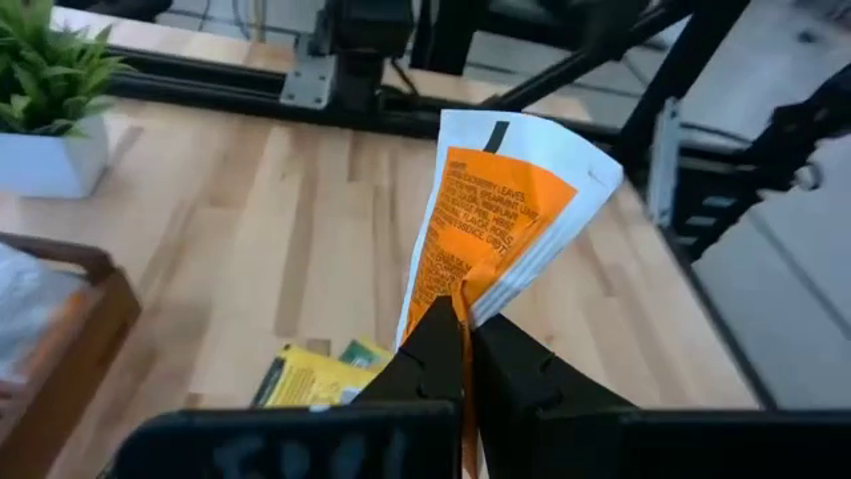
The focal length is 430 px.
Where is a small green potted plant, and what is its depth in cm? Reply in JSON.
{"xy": [57, 67], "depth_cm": 28.4}
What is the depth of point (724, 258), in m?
1.744
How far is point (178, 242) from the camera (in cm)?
35.0
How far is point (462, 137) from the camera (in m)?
0.119
